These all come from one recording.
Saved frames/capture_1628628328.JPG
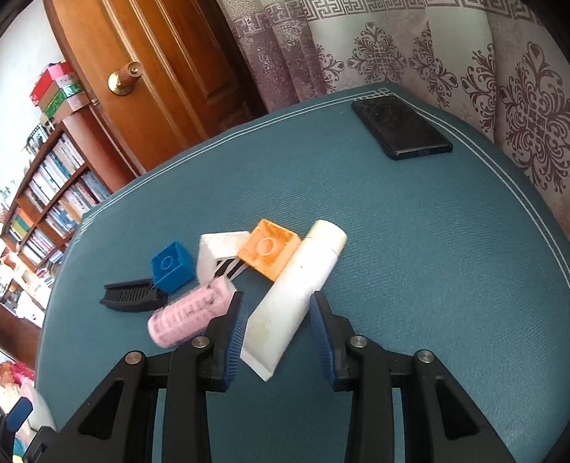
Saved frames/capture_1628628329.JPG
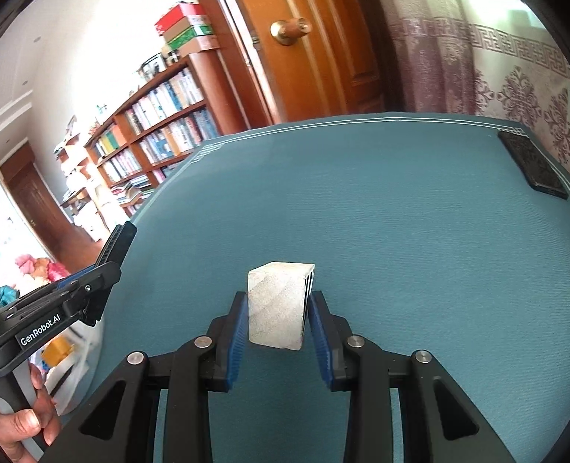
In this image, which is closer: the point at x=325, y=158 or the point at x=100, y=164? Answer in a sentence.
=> Of the two, the point at x=325, y=158 and the point at x=100, y=164, the one nearest the camera is the point at x=325, y=158.
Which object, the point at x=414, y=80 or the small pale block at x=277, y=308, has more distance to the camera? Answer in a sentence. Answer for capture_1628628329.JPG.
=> Out of the point at x=414, y=80 and the small pale block at x=277, y=308, the one further from the camera is the point at x=414, y=80.
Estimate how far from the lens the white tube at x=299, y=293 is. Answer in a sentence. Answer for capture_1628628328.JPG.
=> The white tube at x=299, y=293 is at a depth of 123 millimetres.
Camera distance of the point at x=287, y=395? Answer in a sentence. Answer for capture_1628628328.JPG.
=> The point at x=287, y=395 sits 104 millimetres from the camera.
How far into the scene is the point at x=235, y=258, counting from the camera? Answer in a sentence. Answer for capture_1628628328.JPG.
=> The point at x=235, y=258 is at a depth of 155 millimetres.
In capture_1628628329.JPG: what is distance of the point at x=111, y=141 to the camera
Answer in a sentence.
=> The point at x=111, y=141 lies at roughly 1402 millimetres from the camera.
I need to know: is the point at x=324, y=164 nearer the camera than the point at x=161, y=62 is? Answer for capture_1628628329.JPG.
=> Yep
